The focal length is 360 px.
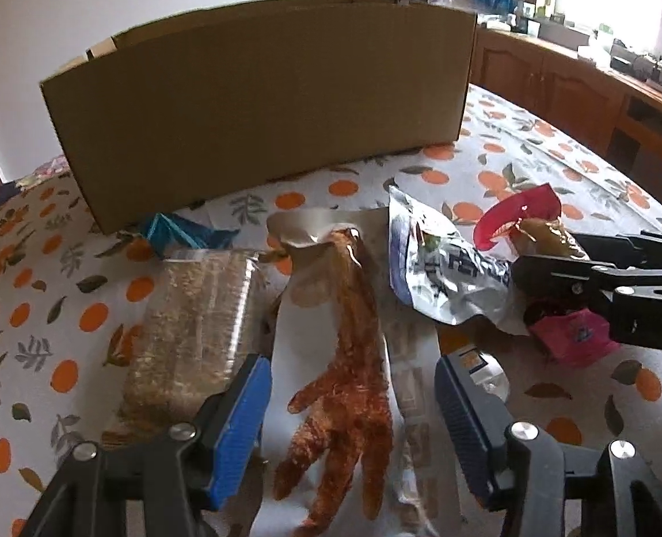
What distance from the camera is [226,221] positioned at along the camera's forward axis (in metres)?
0.220

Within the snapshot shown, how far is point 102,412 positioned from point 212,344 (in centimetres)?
7.6

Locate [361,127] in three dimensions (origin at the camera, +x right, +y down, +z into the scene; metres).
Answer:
(0.021, -0.103, 0.244)

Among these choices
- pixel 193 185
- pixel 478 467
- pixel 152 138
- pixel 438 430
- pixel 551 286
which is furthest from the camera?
pixel 193 185

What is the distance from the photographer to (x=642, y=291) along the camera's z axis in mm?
85

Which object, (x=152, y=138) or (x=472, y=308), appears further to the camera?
(x=152, y=138)

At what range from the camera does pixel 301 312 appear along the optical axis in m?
0.136

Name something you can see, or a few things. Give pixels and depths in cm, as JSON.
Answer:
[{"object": "chicken-foot packet", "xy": [352, 408], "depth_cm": 11.0}, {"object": "cardboard box", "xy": [265, 103], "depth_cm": 20.3}]

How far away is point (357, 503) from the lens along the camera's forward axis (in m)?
0.093

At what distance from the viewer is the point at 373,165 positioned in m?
0.261

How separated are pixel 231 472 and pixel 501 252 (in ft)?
0.601

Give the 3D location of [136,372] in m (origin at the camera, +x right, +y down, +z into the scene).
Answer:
(-0.072, 0.038, 0.113)

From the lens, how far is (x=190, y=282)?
0.136 meters

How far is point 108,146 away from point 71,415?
0.500ft

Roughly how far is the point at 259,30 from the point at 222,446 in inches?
7.88

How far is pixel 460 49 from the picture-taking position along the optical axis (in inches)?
8.67

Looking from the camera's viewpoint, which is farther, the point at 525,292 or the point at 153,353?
the point at 525,292

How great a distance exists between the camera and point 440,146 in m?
0.284
